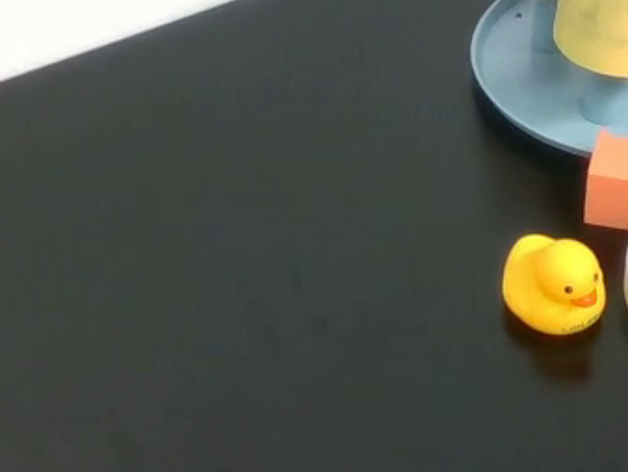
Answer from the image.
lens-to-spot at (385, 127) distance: 68.8 cm
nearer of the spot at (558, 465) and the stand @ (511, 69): The spot at (558, 465)
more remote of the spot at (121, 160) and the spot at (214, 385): The spot at (121, 160)
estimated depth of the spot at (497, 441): 52.4 cm
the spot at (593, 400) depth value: 53.4 cm
